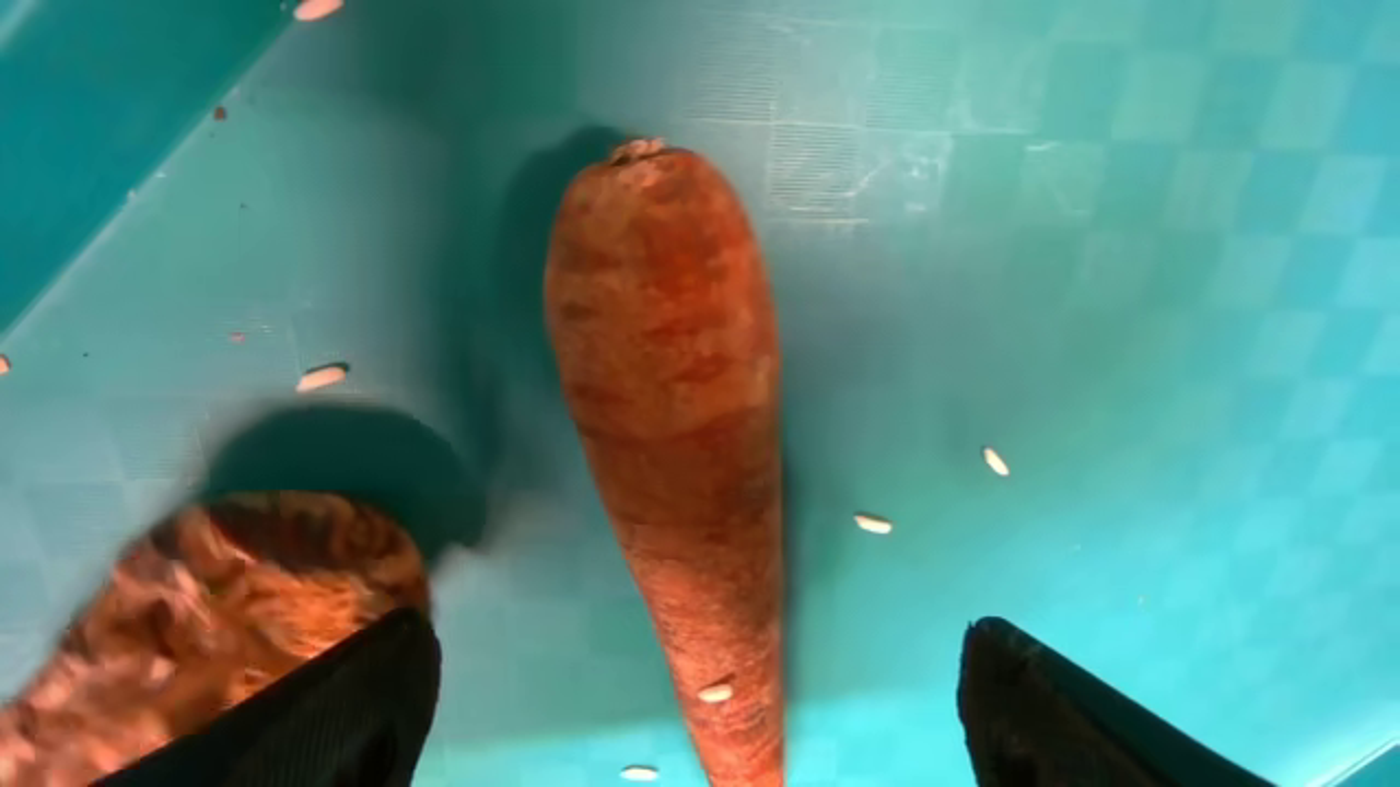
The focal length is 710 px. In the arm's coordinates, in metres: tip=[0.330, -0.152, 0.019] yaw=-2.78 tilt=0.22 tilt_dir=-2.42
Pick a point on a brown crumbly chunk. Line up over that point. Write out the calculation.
Brown crumbly chunk: pixel (208, 602)
Spot straight below the gripper: (688, 621)
Offset right in the image ≈ -0.061 m
Offset up in the image ≈ 0.009 m
Image right, in the arm's axes = (cos(yaw), sin(yaw)) = (cos(-2.78), sin(-2.78)) = (-0.935, -0.354)
Image up, in the arm's axes = (-sin(yaw), cos(yaw)) = (0.354, -0.935)
Move = offset right * image right + offset up * image up = -0.061 * (-0.935, -0.354) + 0.009 * (0.354, -0.935) = (0.060, 0.013) m
New position = tip + move = (0.330, -0.152) + (0.060, 0.013) = (0.390, -0.139) m
Length of the move = sqrt(0.060^2 + 0.013^2) = 0.061 m
Lined up before the move (within 0.02 m)? 0.061 >= 0.02, so no
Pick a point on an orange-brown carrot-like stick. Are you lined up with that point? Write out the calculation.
Orange-brown carrot-like stick: pixel (681, 482)
Spot straight below the gripper: (688, 621)
Offset right in the image ≈ -0.002 m
Offset up in the image ≈ 0.024 m
Image right, in the arm's axes = (cos(yaw), sin(yaw)) = (cos(-2.78), sin(-2.78)) = (-0.935, -0.354)
Image up, in the arm's axes = (-sin(yaw), cos(yaw)) = (0.354, -0.935)
Move = offset right * image right + offset up * image up = -0.002 * (-0.935, -0.354) + 0.024 * (0.354, -0.935) = (0.010, -0.022) m
New position = tip + move = (0.330, -0.152) + (0.010, -0.022) = (0.340, -0.174) m
Length of the move = sqrt(0.010^2 + (-0.022)^2) = 0.024 m
Lined up (within 0.02 m)? 0.024 >= 0.02, so no
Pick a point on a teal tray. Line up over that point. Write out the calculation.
Teal tray: pixel (1094, 263)
Spot straight below the gripper: (688, 621)
Offset right in the image ≈ 0.068 m
Offset up in the image ≈ 0.045 m
Image right, in the arm's axes = (cos(yaw), sin(yaw)) = (cos(-2.78), sin(-2.78)) = (-0.935, -0.354)
Image up, in the arm's axes = (-sin(yaw), cos(yaw)) = (0.354, -0.935)
Move = offset right * image right + offset up * image up = 0.068 * (-0.935, -0.354) + 0.045 * (0.354, -0.935) = (-0.048, -0.066) m
New position = tip + move = (0.330, -0.152) + (-0.048, -0.066) = (0.282, -0.218) m
Length of the move = sqrt((-0.048)^2 + (-0.066)^2) = 0.082 m
Lined up before the move (within 0.02 m)? 0.082 >= 0.02, so no
